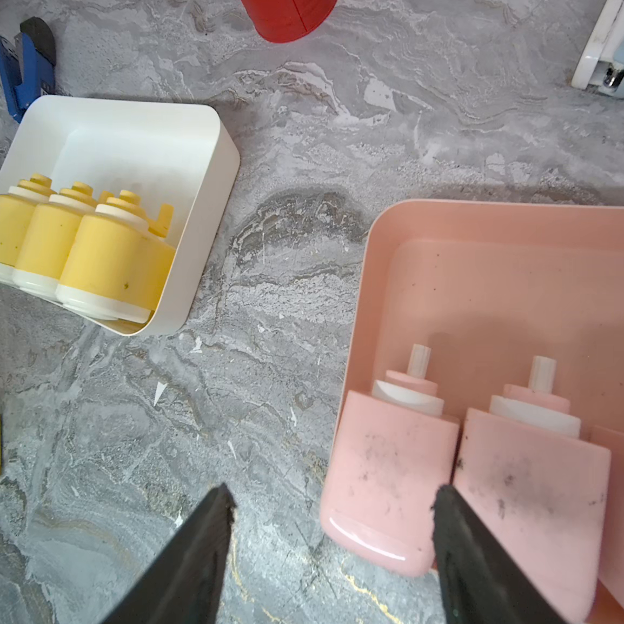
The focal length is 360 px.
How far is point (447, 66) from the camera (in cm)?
28.1
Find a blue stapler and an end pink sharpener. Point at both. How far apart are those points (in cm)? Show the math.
Blue stapler: at (25, 59), depth ~ 43.9 cm
End pink sharpener: at (392, 456), depth ~ 15.8 cm
Difference in the image plane ~ 52.2 cm
Depth difference = 43.9 - 15.8 = 28.1 cm
Total distance = sqrt(difference in the image plane**2 + depth difference**2) = sqrt(52.2**2 + 28.1**2) = 59.3 cm
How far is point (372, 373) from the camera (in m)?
0.25
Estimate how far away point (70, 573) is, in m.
0.29
